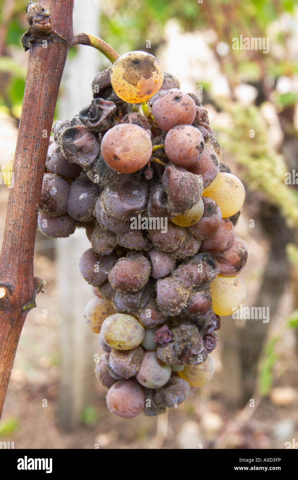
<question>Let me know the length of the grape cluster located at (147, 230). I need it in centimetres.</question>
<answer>Roughly 10.9 cm.</answer>
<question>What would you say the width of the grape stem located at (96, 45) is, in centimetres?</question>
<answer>0.3 cm, roughly.</answer>
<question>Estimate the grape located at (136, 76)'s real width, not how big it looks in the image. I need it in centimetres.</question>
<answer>It measures about 1.5 cm.</answer>
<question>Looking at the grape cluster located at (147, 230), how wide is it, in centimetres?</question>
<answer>Maybe 5.8 cm.</answer>
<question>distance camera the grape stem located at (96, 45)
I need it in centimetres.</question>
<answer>17.0 cm or so.</answer>
